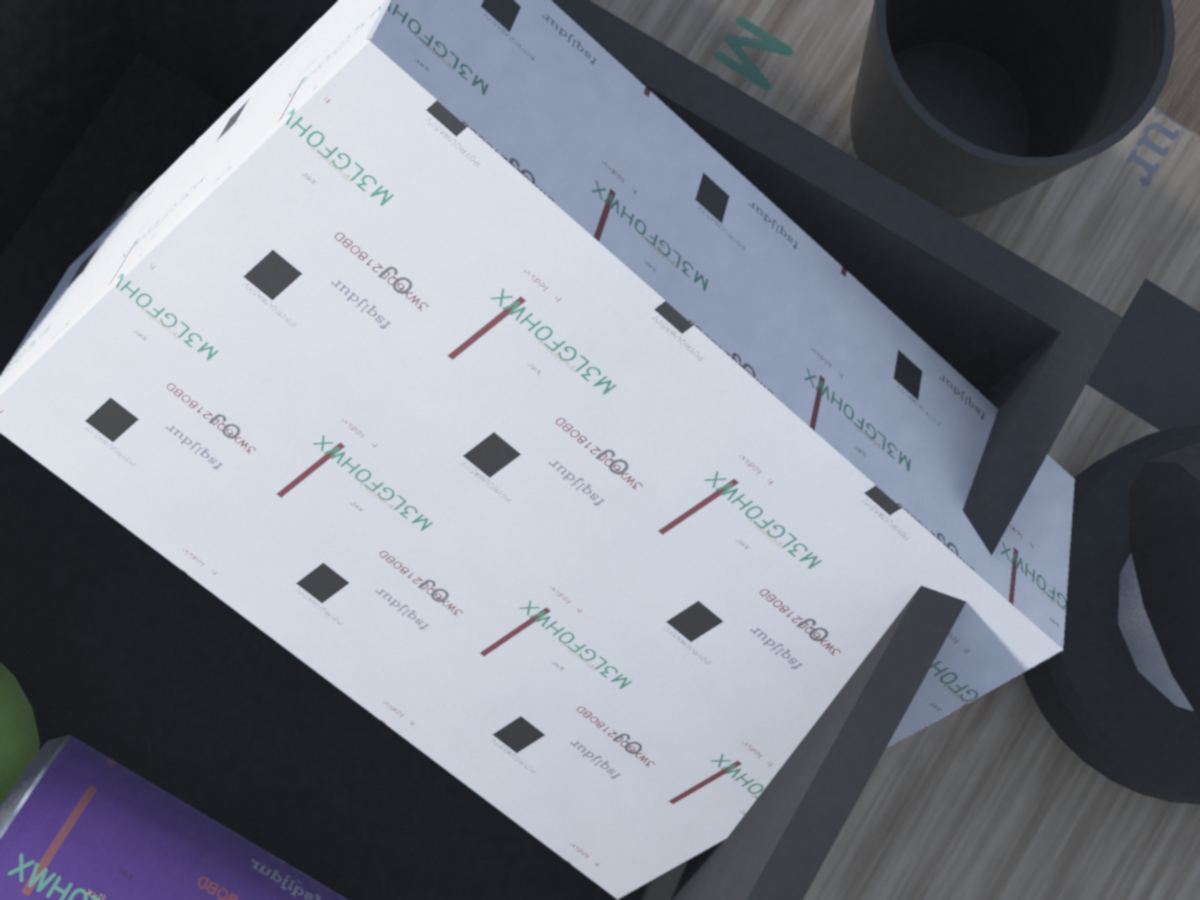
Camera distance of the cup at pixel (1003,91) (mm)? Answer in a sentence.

From the lens, the cup at pixel (1003,91) is about 808 mm away.

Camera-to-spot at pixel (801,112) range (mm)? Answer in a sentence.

The spot at pixel (801,112) has a depth from the camera of 804 mm.

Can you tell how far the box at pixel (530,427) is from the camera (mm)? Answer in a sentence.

The box at pixel (530,427) is at a depth of 544 mm.

